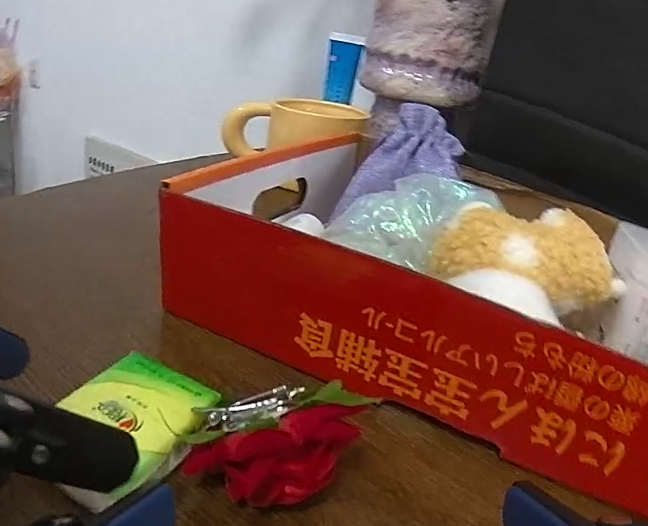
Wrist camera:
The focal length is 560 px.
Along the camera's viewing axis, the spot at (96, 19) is 114.7 centimetres out.
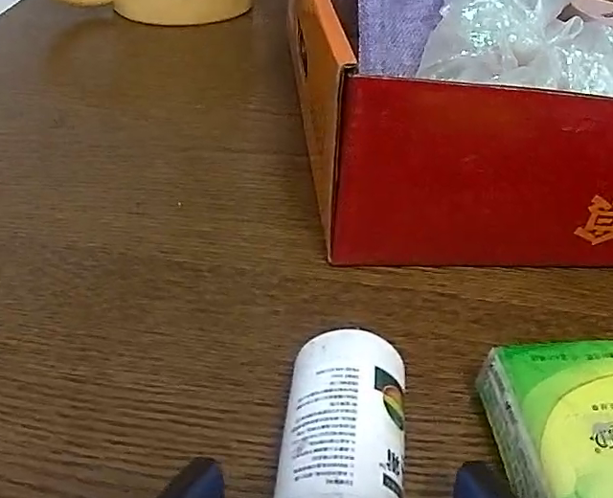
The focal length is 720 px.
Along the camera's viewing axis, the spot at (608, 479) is 15.2 centimetres out.
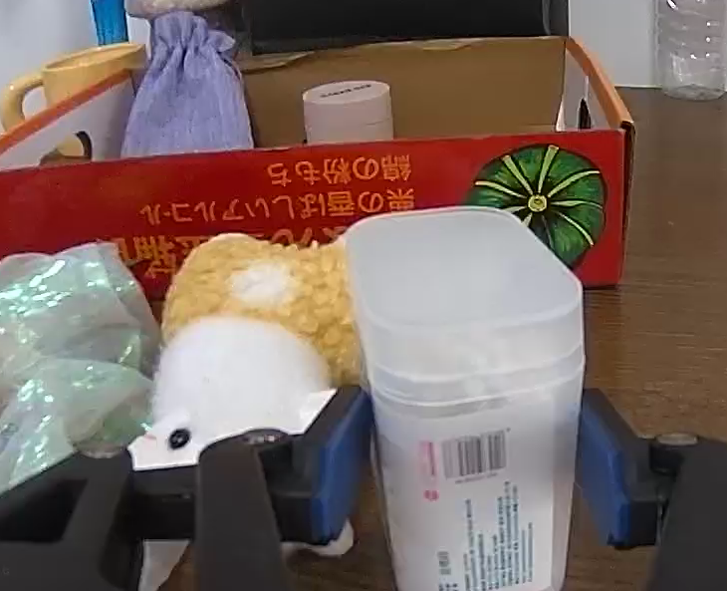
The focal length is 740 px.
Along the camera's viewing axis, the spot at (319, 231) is 31.1 centimetres out.
